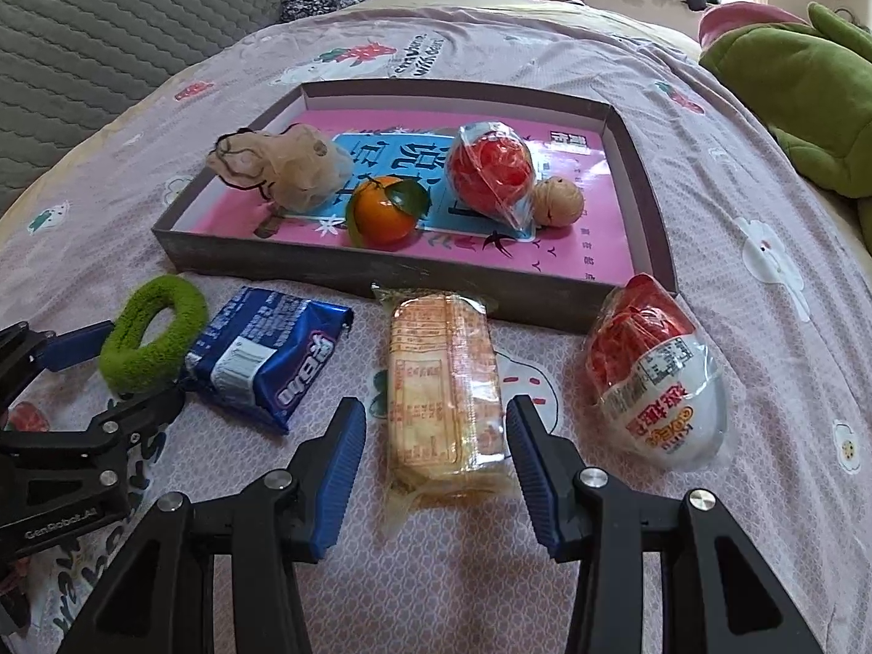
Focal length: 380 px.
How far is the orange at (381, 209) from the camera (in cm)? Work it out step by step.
Real size ~ 3.6 cm
Edges: (369, 179), (394, 243)
Size in the image = sqrt((394 - 369)**2 + (243 - 179)**2) = 69 px
Depth = focal length * real size / size in the image = 380 * 3.6 / 69 = 19.8 cm
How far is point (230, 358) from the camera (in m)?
0.132
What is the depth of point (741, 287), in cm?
18.1
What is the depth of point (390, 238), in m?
0.192
